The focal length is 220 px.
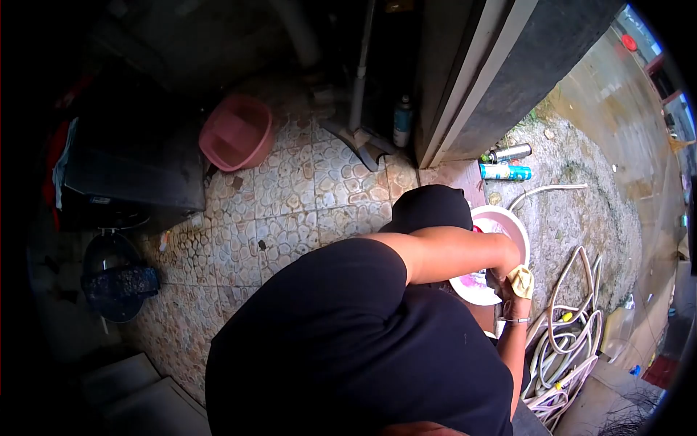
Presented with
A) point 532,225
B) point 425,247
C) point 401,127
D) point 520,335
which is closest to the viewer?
point 425,247

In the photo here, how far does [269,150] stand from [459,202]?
86.3 cm

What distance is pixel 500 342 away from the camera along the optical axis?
378 millimetres

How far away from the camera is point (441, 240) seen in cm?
29.0

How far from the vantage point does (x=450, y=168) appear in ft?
2.717

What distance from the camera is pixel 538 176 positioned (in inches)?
34.24

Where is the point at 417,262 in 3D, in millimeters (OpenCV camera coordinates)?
(64, 45, 270)

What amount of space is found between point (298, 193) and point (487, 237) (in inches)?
29.30

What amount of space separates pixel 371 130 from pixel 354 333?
0.871 metres

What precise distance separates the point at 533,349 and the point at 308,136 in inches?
59.29

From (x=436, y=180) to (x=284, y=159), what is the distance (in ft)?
2.117

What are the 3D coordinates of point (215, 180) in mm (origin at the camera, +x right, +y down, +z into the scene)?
(-761, -223, 925)

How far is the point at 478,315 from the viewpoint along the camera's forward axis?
0.761 metres

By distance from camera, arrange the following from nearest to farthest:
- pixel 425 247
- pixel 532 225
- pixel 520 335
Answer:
pixel 425 247, pixel 520 335, pixel 532 225

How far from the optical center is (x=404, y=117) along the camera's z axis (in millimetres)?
630

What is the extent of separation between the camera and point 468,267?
1.003 ft

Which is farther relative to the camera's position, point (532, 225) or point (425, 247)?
point (532, 225)

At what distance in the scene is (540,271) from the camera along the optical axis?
843 millimetres

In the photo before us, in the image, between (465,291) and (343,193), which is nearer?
(465,291)

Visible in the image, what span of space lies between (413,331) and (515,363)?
1.159 feet

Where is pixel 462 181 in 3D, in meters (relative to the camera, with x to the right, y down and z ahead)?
(0.382, -0.175, 0.820)

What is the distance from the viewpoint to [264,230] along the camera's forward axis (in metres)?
0.885

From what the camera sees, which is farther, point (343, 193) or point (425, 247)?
point (343, 193)
